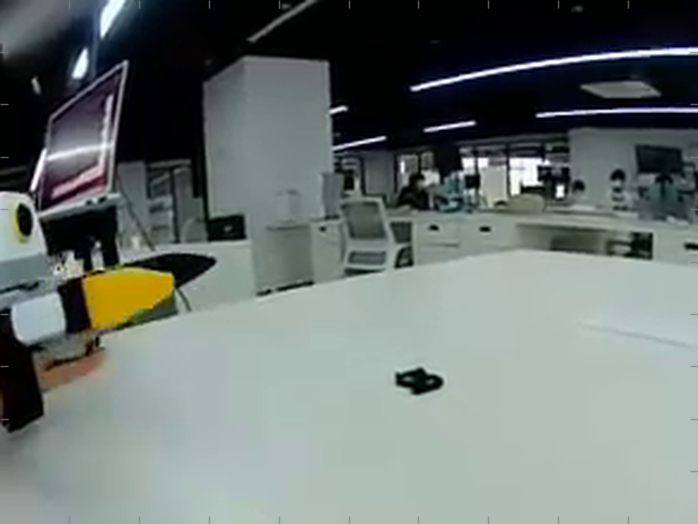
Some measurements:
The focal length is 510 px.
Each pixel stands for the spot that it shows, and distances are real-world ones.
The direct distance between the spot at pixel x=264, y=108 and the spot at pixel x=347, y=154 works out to 155.8 cm.
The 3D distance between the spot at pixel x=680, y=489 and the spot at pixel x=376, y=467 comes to 14.3 cm.
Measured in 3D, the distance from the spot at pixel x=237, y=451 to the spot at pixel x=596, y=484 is 18.3 cm.
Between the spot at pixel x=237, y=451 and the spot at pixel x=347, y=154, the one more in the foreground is the spot at pixel x=237, y=451.
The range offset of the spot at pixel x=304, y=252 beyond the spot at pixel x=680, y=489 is 475.1 cm.
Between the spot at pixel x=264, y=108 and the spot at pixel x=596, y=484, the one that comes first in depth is the spot at pixel x=596, y=484.
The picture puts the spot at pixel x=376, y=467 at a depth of 22.2 cm.
